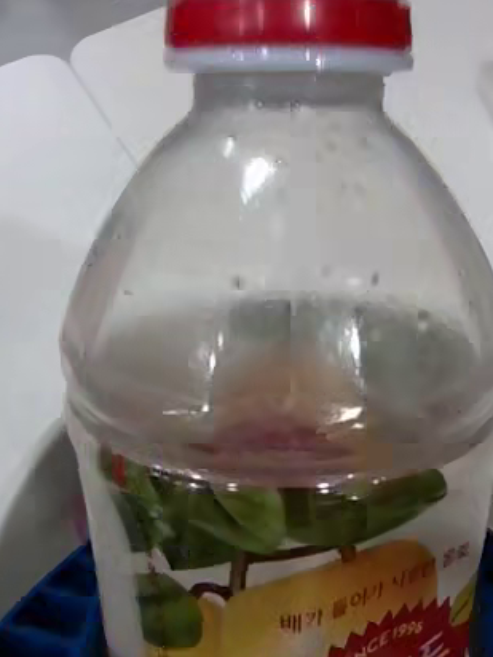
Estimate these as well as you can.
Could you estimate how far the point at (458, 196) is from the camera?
23.1 inches
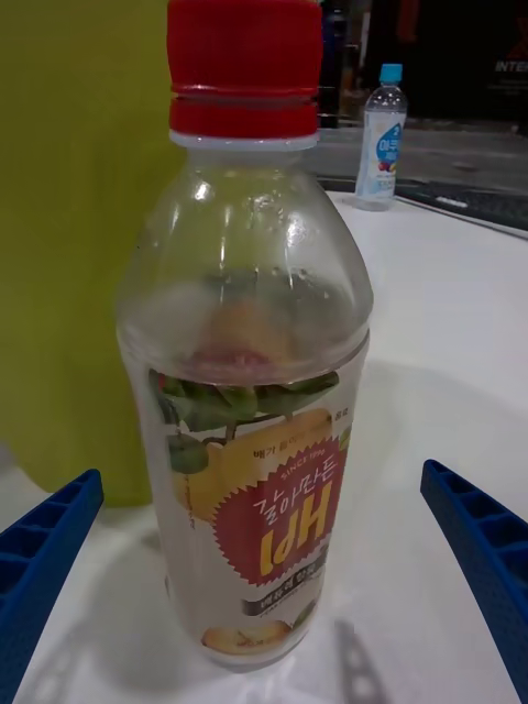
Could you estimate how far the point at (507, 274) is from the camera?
19.7 inches
